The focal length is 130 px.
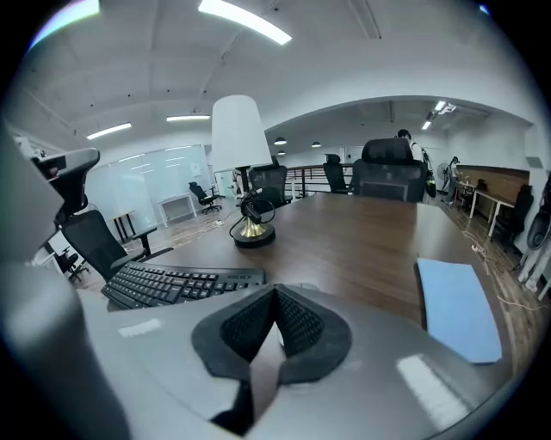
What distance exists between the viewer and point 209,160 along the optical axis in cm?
530.5

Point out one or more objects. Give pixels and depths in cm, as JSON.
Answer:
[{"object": "keyboard", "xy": [176, 284], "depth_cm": 20.1}]

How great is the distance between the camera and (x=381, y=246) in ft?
0.91

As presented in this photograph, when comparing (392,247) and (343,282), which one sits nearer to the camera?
(343,282)

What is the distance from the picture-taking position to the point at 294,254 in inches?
12.01

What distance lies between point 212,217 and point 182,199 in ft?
5.68

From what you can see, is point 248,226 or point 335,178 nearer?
point 248,226

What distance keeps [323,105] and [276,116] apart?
1334 mm

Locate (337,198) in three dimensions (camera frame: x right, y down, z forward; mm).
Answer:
(394, -131, 758)

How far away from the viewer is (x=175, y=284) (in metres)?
0.20

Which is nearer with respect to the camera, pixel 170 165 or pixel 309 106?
pixel 309 106

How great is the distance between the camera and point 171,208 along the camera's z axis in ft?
12.59

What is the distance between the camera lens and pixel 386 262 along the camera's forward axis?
8.75 inches

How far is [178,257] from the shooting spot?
1.084 feet

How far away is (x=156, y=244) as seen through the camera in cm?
218.9

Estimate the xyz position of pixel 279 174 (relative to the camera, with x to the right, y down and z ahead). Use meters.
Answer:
(0.060, -0.606, 1.654)

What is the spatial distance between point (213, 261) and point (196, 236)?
2.56 m

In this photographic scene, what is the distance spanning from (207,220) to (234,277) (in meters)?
3.61
